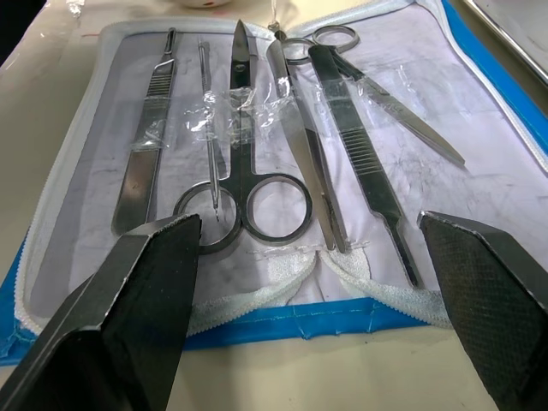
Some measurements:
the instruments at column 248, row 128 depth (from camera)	12.4cm
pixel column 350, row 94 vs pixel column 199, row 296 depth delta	4.4cm
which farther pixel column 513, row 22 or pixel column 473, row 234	Pixel column 513, row 22
